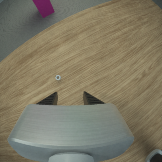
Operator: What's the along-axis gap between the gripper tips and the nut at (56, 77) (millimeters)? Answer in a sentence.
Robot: The approach depth from the fingertips to the nut at (56, 77) is about 145 mm.
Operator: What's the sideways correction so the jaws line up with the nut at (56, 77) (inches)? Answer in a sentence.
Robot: Measured sideways from the fingers, the position of the nut at (56, 77) is 1.8 in to the left.
